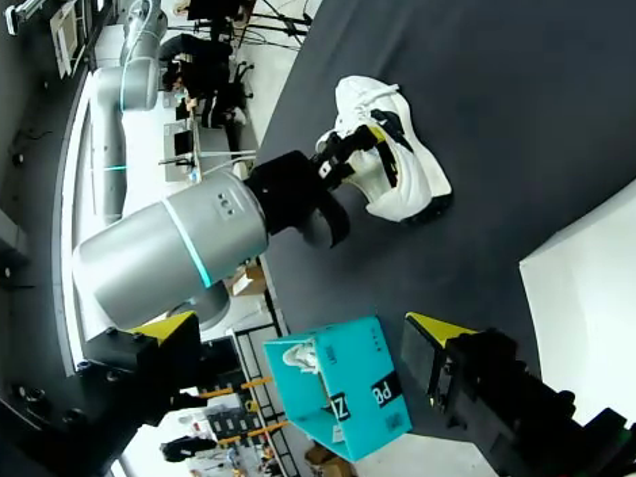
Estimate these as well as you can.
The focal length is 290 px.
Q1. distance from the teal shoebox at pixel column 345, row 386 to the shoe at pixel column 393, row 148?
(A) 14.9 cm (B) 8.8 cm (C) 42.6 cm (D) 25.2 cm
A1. (C) 42.6 cm

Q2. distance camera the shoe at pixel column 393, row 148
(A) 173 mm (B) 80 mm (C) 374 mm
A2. (C) 374 mm

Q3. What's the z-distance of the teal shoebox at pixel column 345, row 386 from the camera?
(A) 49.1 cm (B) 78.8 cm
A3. (A) 49.1 cm

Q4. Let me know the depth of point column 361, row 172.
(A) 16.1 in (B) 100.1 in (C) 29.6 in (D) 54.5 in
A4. (A) 16.1 in

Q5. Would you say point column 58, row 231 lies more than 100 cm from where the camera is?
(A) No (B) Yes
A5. (B) Yes

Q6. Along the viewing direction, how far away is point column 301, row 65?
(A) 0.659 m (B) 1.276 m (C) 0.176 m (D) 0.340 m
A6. (A) 0.659 m

